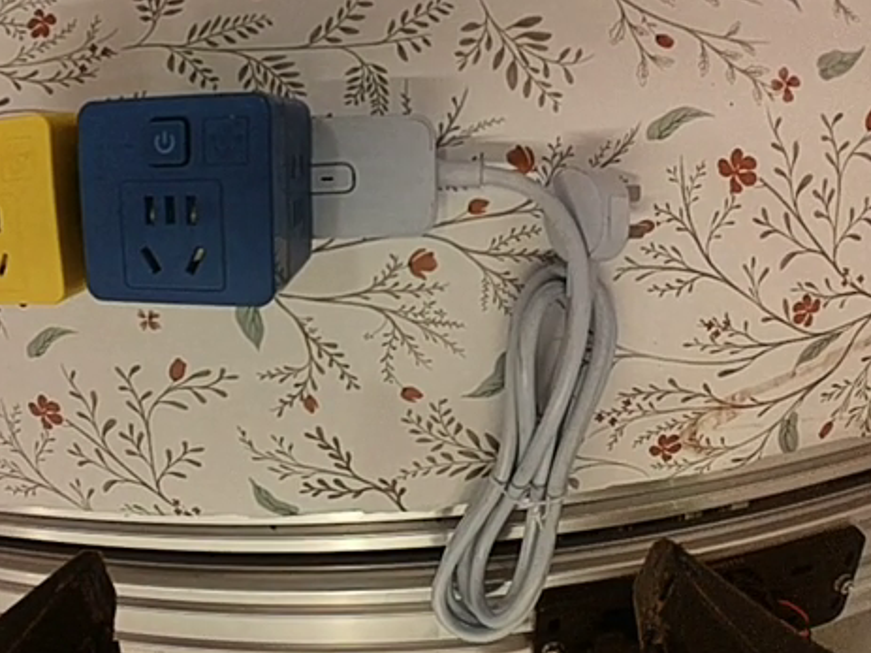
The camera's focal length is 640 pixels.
To slide the blue cube socket away from the centre of the photo, which side of it should you push on, right or left?
(a) left (b) right
Answer: (b) right
Which side of centre, left or right, is the only one the plug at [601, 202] is absent from?
(a) right (b) left
Answer: (b) left
Does nudging the blue cube socket on its left side, as the camera sees it, move it closer or farther, relative to the plug?
(a) farther (b) closer
Answer: (b) closer
